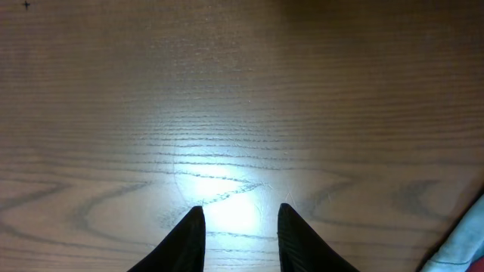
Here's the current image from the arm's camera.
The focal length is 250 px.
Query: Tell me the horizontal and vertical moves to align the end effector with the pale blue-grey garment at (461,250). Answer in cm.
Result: 20.8 cm right, then 12.3 cm down
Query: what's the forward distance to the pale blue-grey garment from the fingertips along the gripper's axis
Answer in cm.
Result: 9.3 cm
